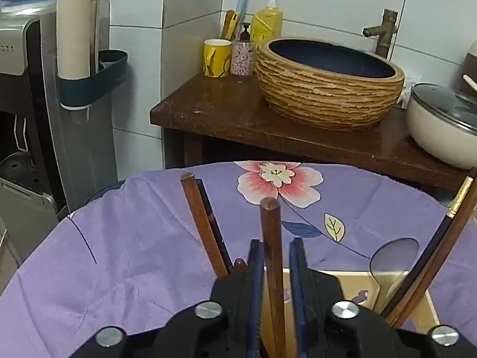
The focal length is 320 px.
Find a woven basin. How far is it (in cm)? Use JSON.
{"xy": [327, 88], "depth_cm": 65.3}
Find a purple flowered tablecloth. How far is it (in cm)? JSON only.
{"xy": [110, 263], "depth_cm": 34.1}
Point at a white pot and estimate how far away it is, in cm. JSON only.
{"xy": [459, 125], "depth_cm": 60.9}
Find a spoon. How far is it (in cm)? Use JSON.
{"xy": [390, 258], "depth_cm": 20.1}
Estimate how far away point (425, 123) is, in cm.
67.0
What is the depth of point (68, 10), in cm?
44.9
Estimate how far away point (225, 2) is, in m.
0.991
